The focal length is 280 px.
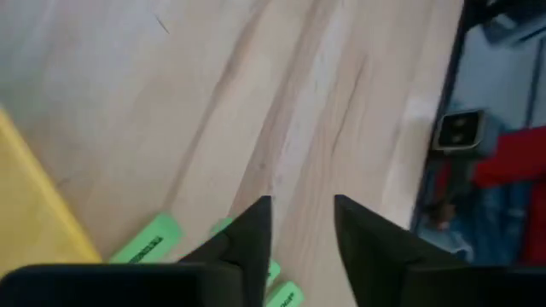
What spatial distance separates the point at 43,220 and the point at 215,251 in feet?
0.588

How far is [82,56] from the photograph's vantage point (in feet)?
0.639

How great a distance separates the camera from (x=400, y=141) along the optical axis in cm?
31.6

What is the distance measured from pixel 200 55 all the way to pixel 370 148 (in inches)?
7.63

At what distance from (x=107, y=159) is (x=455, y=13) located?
1.493ft

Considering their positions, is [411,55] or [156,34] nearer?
[156,34]

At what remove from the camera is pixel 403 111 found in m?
0.321

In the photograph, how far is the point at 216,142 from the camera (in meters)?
0.230

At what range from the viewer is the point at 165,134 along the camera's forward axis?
21.4cm

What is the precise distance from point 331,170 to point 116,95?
196 millimetres

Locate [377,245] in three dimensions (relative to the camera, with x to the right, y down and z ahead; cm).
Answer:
(2.6, 2.2, 6.9)

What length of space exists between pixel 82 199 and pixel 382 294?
0.657 ft

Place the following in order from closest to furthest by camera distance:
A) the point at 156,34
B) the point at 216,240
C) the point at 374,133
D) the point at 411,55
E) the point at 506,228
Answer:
the point at 216,240, the point at 156,34, the point at 374,133, the point at 411,55, the point at 506,228

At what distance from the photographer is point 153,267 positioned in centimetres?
3.6

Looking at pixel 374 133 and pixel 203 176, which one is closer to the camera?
pixel 203 176

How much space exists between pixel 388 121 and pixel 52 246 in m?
0.318

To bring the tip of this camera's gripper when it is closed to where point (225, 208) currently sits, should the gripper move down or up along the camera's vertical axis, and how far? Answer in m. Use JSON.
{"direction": "down", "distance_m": 0.024}

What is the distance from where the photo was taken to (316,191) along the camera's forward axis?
0.266 meters

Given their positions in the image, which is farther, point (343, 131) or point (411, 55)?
point (411, 55)

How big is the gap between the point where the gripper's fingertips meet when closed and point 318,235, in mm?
167

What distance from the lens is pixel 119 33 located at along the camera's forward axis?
20.5 centimetres

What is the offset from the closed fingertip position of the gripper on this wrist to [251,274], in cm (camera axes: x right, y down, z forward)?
(-1.6, 1.0, -4.3)

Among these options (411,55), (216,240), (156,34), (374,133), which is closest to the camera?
(216,240)

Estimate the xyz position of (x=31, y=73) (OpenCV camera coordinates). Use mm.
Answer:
(-162, -55, 182)

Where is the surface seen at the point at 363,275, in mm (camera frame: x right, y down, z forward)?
(25, 34, 79)

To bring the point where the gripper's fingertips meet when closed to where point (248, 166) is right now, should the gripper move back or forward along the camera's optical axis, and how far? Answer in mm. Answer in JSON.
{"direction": "forward", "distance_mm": 130}

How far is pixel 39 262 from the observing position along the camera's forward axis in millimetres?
174
